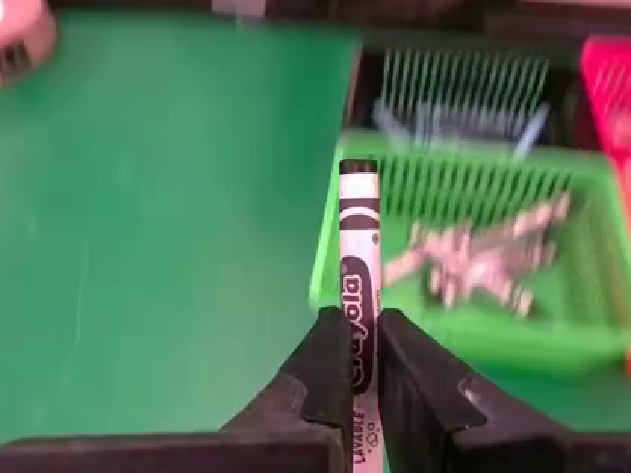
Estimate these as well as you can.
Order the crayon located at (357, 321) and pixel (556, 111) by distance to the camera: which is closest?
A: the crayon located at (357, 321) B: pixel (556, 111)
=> A
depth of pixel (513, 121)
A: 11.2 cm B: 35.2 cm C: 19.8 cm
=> B
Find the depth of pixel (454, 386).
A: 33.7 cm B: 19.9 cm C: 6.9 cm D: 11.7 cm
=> C
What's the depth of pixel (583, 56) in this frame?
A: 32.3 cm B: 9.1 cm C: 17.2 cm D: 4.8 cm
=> A
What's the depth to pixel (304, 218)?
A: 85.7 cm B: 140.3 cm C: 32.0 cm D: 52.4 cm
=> C
